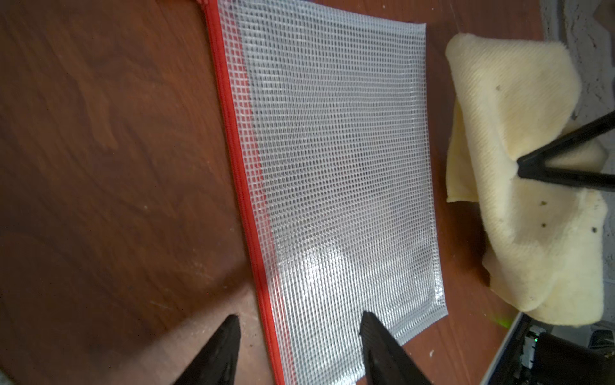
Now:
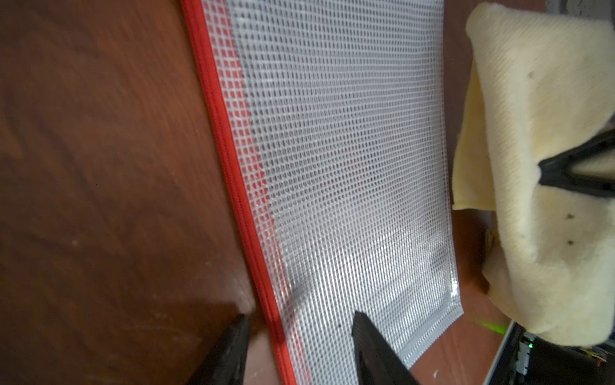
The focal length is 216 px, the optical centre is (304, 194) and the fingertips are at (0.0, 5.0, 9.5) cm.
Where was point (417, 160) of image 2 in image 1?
[401, 164]
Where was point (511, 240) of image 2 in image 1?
[490, 224]
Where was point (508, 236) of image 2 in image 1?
[488, 221]
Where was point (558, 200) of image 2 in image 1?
[534, 190]
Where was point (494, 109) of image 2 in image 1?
[468, 117]
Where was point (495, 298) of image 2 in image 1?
[495, 287]
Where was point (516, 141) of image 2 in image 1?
[487, 141]
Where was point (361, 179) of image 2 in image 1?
[347, 175]
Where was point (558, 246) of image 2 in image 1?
[533, 228]
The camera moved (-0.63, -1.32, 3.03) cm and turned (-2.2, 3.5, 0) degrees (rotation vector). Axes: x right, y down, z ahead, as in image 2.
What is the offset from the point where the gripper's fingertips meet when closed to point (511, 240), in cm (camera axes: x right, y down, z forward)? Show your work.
Match in image 1: (490, 224)
Lens distortion: small
Without the rotation = (490, 224) rotated by (2.2, -3.5, 0) degrees = (467, 214)
Disparity in x = 467 − 511 = -44 px
Pixels from centre = 467 − 304 = 163 px
Depth = (focal length × move right − pixels from centre × move ahead) ÷ disparity = (216 × (-0.63) − 163 × 3.03) ÷ (-44) = (-136.08 − 493.89) ÷ (-44) = -629.97 ÷ (-44) = 14.3 cm
Right of the camera ≈ 13.8 cm
Down from the camera ≈ 2.8 cm
From the fingertips = (right, down, depth) − fingertips = (13.8, 2.8, 14.3) − (0.0, 5.0, 9.5) = (13.8, -2.2, 4.8) cm
Between the fingers? no
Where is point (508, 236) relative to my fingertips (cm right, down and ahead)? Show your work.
Match in image 1: (488, 221)
Lens distortion: small
Without the rotation = (488, 221) rotated by (2.2, -3.5, 0) degrees = (466, 212)
Disparity in x = 466 − 508 = -42 px
Pixels from centre = 466 − 304 = 162 px
Depth = (focal length × move right − pixels from centre × move ahead) ÷ disparity = (216 × (-0.63) − 162 × 3.03) ÷ (-42) = (-136.08 − 490.86) ÷ (-42) = -626.94 ÷ (-42) = 14.9 cm
Right of the camera ≈ 14.2 cm
Down from the camera ≈ 2.7 cm
From the fingertips = (right, down, depth) − fingertips = (14.2, 2.7, 14.9) − (0.0, 5.0, 9.5) = (14.2, -2.3, 5.4) cm
Between the fingers? no
